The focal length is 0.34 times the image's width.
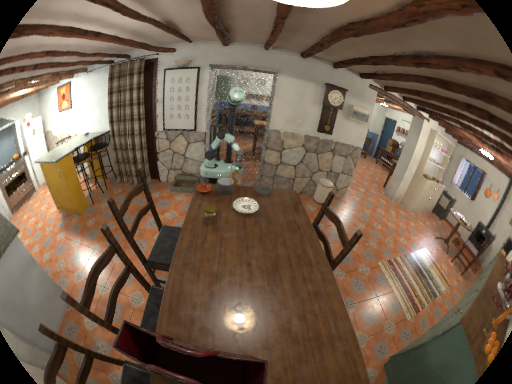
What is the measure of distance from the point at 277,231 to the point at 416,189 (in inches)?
152.96

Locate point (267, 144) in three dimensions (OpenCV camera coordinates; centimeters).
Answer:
(16.6, -68.6, 246.8)

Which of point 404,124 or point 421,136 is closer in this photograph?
point 421,136

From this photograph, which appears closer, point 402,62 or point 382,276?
point 402,62

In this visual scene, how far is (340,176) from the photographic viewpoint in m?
2.809

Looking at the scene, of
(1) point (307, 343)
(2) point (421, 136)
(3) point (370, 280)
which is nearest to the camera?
(1) point (307, 343)

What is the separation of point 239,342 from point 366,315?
149.0 cm

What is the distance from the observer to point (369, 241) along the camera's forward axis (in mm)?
2106

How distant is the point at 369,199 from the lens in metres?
3.170

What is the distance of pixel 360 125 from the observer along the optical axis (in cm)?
233.0

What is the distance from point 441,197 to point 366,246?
3.592m

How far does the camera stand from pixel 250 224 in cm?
107.9

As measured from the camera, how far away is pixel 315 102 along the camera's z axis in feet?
7.080

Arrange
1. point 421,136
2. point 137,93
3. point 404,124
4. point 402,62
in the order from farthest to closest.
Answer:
point 404,124
point 421,136
point 137,93
point 402,62

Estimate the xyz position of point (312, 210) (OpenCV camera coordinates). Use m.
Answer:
(0.871, 0.285, 2.600)

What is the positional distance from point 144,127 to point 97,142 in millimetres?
1234

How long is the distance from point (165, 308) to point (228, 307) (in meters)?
0.271

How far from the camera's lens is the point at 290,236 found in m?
1.031

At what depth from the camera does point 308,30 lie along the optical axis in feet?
3.373

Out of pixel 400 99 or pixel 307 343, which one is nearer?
pixel 307 343

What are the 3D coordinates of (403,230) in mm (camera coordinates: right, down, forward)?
(2720, 710, 2378)

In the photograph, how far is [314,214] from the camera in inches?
99.15

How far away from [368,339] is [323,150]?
255.0 cm
